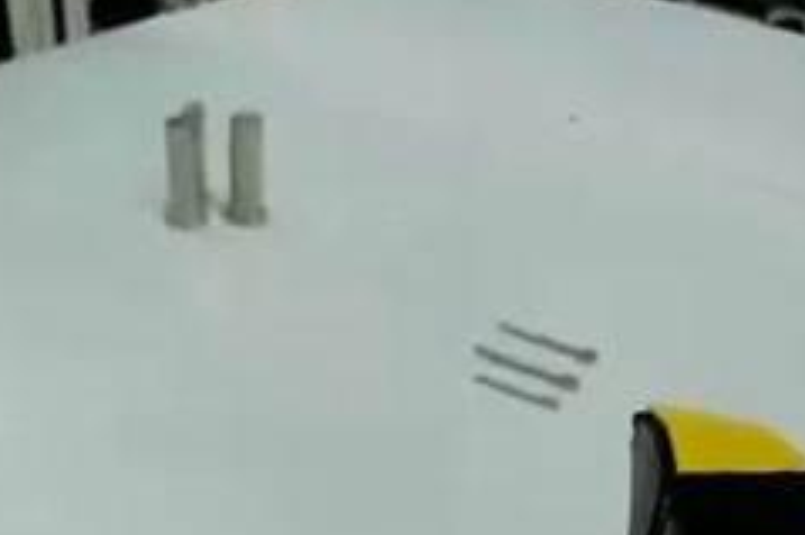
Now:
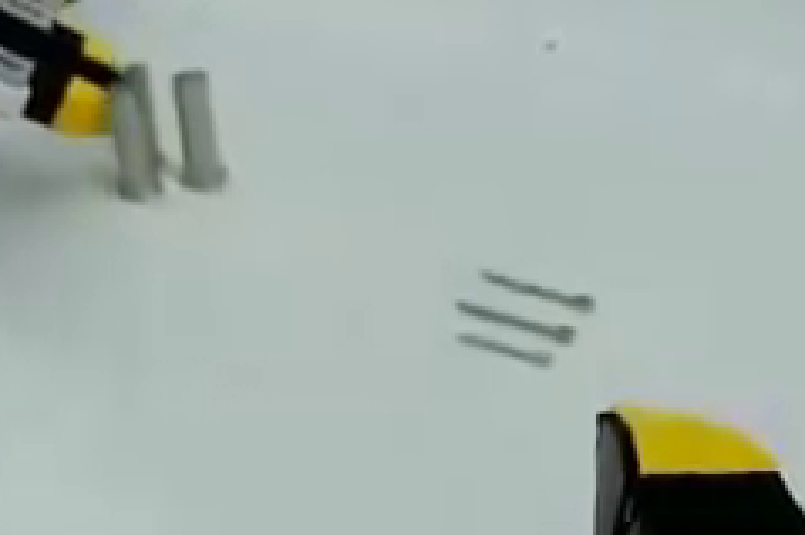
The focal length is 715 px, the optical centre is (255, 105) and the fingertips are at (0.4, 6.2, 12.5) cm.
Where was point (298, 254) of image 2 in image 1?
[333, 292]
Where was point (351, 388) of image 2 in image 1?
[379, 417]
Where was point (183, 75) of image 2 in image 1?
[239, 116]
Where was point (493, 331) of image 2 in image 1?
[506, 376]
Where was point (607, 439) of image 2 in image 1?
[644, 438]
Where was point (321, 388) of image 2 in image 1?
[351, 415]
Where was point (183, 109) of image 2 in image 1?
[235, 148]
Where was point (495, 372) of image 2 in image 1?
[507, 415]
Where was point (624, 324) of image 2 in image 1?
[627, 375]
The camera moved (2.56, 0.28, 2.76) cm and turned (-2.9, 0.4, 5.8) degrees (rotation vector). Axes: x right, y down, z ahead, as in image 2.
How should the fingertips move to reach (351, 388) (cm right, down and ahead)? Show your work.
In image 1: (379, 417)
Lens distortion: too large to triangulate
Estimated depth ≈ 25.0 cm
Right of the camera ≈ 3.6 cm
Down from the camera ≈ 10.6 cm
From the fingertips = (right, down, depth) - fingertips = (3.6, 10.6, 25.0) - (0.4, 6.2, 12.5) = (3.2, 4.4, 12.5) cm
Would the fingertips close on that exact spot? no
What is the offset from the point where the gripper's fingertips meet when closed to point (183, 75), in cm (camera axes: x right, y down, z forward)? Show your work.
In image 1: (239, 116)
Lens distortion: small
Corrected for the turn = (239, 116) rotated by (2.9, -0.4, -5.8) degrees = (233, 82)
Shift in x = 233 - 183 = 50 px
Pixels from centre = 233 - 255 = -22 px
Depth = (focal length · move right - pixels from centre · move ahead) / shift = (715 · 2.56 - (-22) · 2.76) / 50 = (1830.4 - (-60.72)) / 50 = 1891.12 / 50 = 37.8 cm
Right of the camera = (x - centre x) · depth / focal length = (183 - 255) · 37.8 / 715 = -3.8 cm
Down from the camera = (y - centre y) · depth / focal length = (75 - 105) · 37.8 / 715 = -1.6 cm
From the fingertips = (right, down, depth) - fingertips = (-3.8, -1.6, 37.8) - (0.4, 6.2, 12.5) = (-4.2, -7.8, 25.3) cm
Would the fingertips close on that exact spot? no
